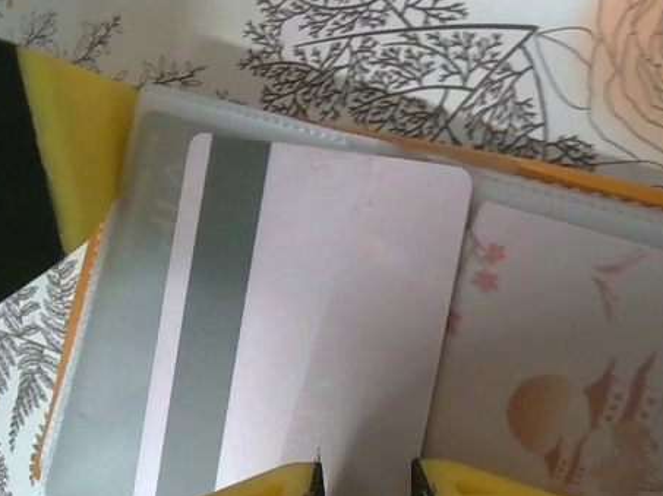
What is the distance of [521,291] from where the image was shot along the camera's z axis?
0.287 feet

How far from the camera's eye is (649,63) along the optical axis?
0.090 m

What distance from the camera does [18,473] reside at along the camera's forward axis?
171mm

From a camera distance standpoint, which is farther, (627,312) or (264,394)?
(264,394)

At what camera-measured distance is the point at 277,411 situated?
10.2cm

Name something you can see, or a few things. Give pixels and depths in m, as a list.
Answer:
- white card (313,313): 0.099 m
- patterned card (592,357): 0.083 m

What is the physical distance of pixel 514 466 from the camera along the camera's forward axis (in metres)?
0.088

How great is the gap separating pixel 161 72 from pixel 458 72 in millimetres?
76

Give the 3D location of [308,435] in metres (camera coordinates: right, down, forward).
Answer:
(-0.004, 0.033, 0.100)

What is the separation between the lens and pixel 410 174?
93 millimetres

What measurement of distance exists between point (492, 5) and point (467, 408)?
2.81 inches

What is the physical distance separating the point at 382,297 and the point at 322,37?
59 mm

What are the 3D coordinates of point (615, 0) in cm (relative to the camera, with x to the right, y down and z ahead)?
(4.7, -4.1, 9.3)

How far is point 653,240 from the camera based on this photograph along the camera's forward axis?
0.267 feet

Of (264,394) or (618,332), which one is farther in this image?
(264,394)

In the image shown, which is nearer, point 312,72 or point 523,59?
point 523,59

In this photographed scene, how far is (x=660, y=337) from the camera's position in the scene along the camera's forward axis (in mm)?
80
